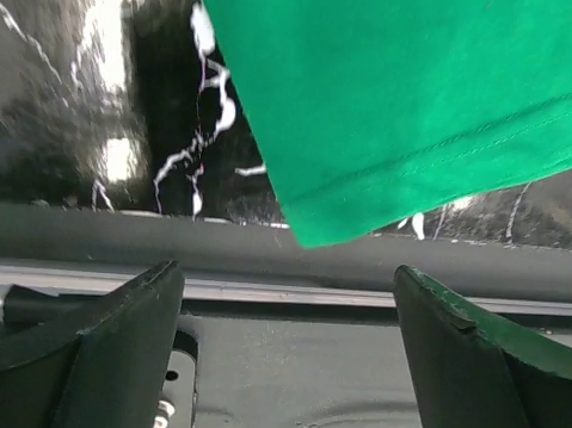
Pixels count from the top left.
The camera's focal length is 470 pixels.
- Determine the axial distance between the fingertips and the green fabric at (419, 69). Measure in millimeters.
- 40 mm
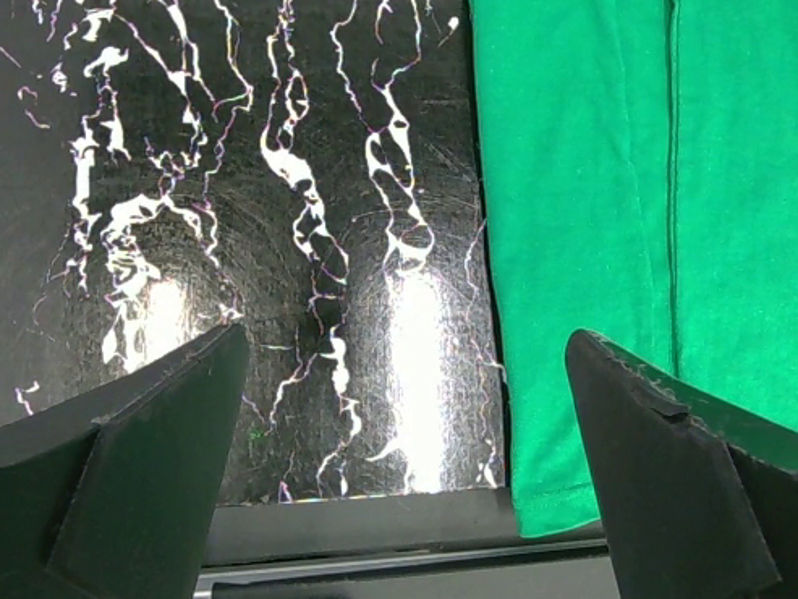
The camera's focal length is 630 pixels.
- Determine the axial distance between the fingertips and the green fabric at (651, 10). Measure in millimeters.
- 270 mm
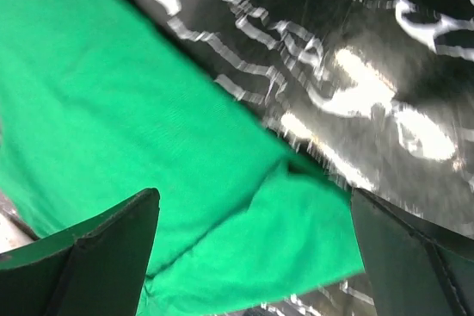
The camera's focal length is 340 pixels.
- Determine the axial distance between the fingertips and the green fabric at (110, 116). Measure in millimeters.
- 115 mm
